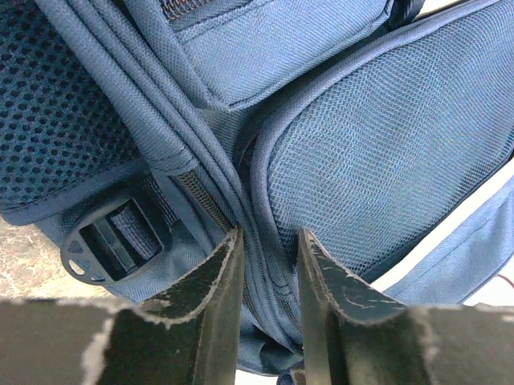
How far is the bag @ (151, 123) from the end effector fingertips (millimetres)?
Around 68 mm.
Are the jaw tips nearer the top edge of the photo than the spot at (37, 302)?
Yes.
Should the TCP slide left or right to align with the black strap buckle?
Left.
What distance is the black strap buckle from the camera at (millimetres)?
Around 144 mm.
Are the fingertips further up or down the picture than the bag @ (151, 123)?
Down.
